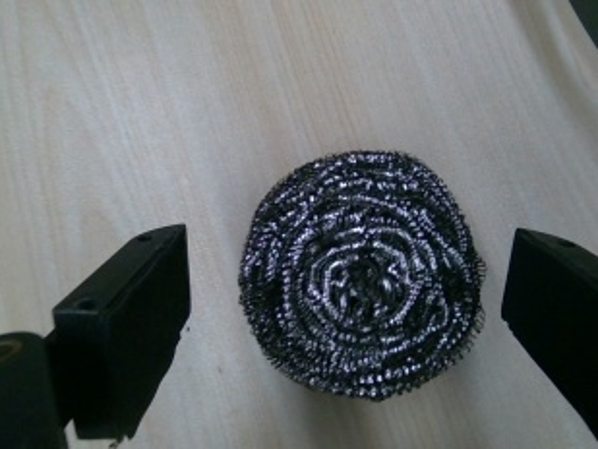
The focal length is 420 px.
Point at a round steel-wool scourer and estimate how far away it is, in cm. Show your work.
Location: (364, 269)
Endpoints: (312, 163), (405, 389)
Apparent span = sqrt((405 - 312)**2 + (389 - 163)**2) = 244 px
Actual span ~ 5.5 cm
Distance = focal length * actual span / apparent span = 420 * 5.5 / 244 = 9.5 cm
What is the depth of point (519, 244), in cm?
9.0
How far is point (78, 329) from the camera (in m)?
0.06
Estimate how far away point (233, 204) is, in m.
0.13
